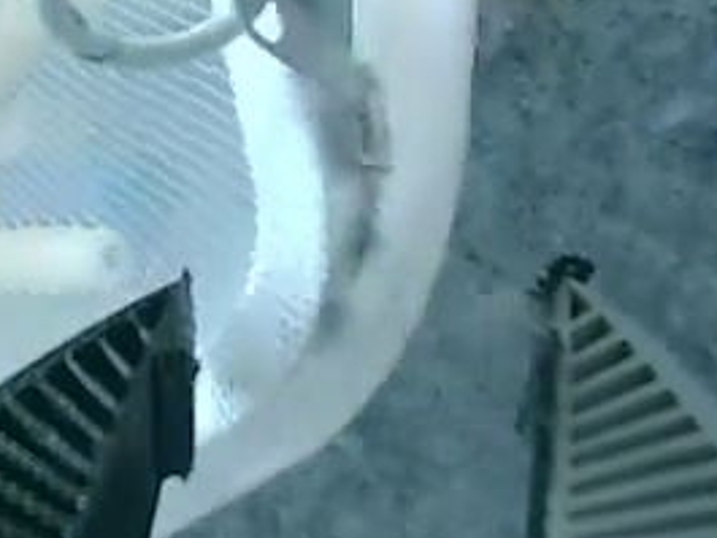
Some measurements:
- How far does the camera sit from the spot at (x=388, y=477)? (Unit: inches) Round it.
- 8 in
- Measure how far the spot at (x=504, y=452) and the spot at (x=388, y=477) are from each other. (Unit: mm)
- 22 mm
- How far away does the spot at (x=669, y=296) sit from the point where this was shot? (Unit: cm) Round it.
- 16 cm
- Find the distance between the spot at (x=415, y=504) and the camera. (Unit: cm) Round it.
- 19 cm
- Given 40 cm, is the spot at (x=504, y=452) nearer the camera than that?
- yes
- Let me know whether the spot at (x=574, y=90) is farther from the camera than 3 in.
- yes
